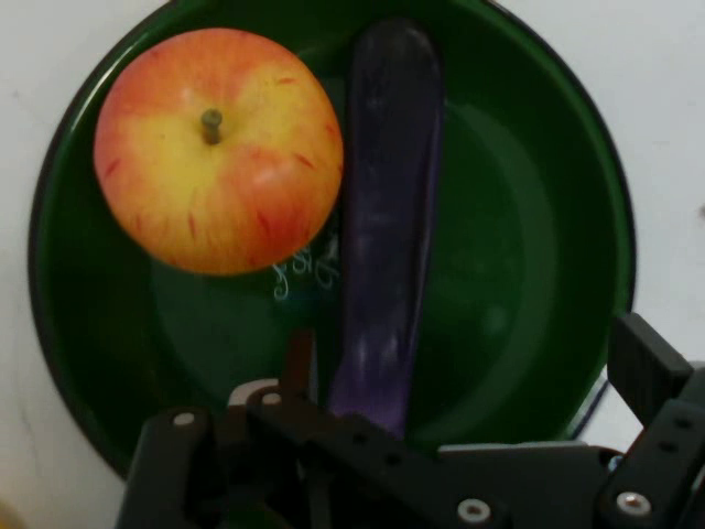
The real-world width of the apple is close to 7.9 cm.
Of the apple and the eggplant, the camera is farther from the eggplant.
